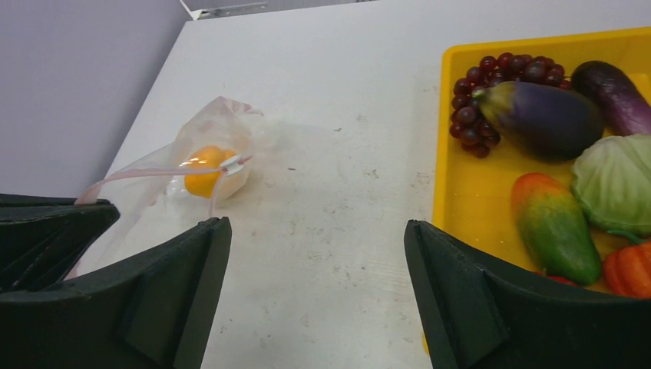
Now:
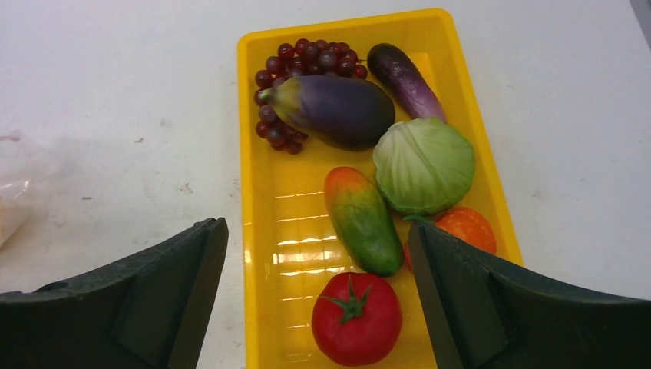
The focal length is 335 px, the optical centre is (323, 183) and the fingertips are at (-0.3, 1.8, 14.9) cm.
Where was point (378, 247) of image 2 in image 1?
[575, 252]
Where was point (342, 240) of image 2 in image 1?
[526, 241]
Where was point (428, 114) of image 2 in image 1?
[646, 133]
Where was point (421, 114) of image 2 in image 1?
[637, 132]
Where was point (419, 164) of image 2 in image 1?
[640, 177]
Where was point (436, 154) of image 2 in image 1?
out of view
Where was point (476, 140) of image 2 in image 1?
out of view
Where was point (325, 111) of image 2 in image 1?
[534, 115]
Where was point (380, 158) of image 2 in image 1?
[585, 168]
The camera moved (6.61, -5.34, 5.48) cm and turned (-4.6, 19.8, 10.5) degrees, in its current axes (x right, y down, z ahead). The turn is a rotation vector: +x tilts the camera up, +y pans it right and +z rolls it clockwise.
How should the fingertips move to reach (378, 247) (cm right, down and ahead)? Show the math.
Same point in image 1: (575, 252)
Lens distortion: small
Corrected for the turn = (575, 252) rotated by (4.6, -19.8, -10.5) degrees = (430, 186)
Disparity in y = 186 - 247 = -61 px
Pixels from centre = 186 - 183 = 3 px
Depth = (focal length × move down - pixels from centre × move ahead) / disparity = (335 × (-5.34) - 3 × 5.48) / (-61) = (-1788.9 - 16.44) / (-61) = -1805.34 / (-61) = 29.6 cm
Right of the camera = (x - centre x) × depth / focal length = (378 - 323) × 29.6 / 335 = 4.9 cm
Down from the camera = (y - centre y) × depth / focal length = (247 - 183) × 29.6 / 335 = 5.7 cm
Offset = (right, down, depth) - fingertips = (4.9, 5.7, 29.6) - (-0.3, 1.8, 14.9) = (5.2, 3.9, 14.7) cm
Between the fingers? no
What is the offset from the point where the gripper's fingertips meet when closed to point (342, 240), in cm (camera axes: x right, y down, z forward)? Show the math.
Same point in image 1: (526, 241)
Lens distortion: small
Corrected for the turn = (526, 241) rotated by (4.6, -19.8, -10.5) degrees = (394, 185)
Disparity in y = 185 - 240 = -55 px
Pixels from centre = 185 - 183 = 2 px
Depth = (focal length × move down - pixels from centre × move ahead) / disparity = (335 × (-5.34) - 2 × 5.48) / (-55) = (-1788.9 - 10.96) / (-55) = -1799.86 / (-55) = 32.7 cm
Right of the camera = (x - centre x) × depth / focal length = (342 - 323) × 32.7 / 335 = 1.9 cm
Down from the camera = (y - centre y) × depth / focal length = (240 - 183) × 32.7 / 335 = 5.6 cm
Offset = (right, down, depth) - fingertips = (1.9, 5.6, 32.7) - (-0.3, 1.8, 14.9) = (2.2, 3.8, 17.8) cm
Between the fingers? no
